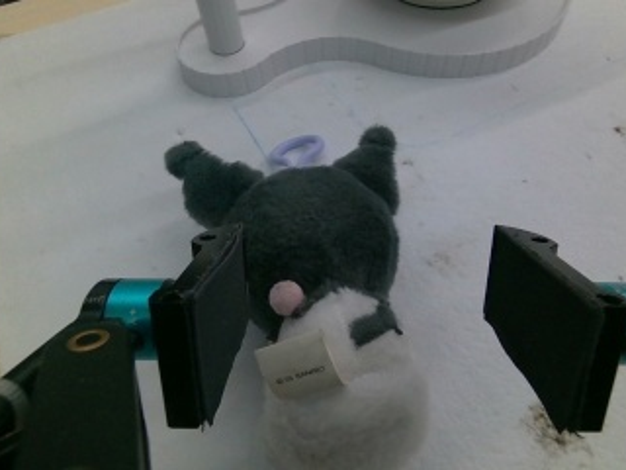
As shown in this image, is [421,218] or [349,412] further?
[421,218]

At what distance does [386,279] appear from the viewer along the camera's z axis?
0.142 metres

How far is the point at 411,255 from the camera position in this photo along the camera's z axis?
7.23 inches

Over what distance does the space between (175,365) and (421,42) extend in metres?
0.227

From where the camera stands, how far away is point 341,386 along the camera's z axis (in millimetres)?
105

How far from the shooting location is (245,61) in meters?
0.234

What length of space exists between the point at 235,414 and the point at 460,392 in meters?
0.083

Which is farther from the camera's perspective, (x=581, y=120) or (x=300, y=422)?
(x=581, y=120)

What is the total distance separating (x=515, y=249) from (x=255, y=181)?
0.301 ft

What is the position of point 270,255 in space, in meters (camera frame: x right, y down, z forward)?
(-0.013, 0.006, 0.129)

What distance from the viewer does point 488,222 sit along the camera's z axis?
0.190 meters

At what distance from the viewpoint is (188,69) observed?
23.8 cm

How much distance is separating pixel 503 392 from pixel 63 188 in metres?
0.218

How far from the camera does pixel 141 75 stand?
0.253 meters

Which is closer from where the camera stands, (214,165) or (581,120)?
(214,165)

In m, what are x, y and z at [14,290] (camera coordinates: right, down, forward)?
(-0.128, 0.024, 0.186)

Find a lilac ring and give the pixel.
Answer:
(296, 149)

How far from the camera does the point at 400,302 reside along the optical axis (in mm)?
173

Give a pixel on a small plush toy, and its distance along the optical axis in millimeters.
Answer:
(319,230), 131 millimeters
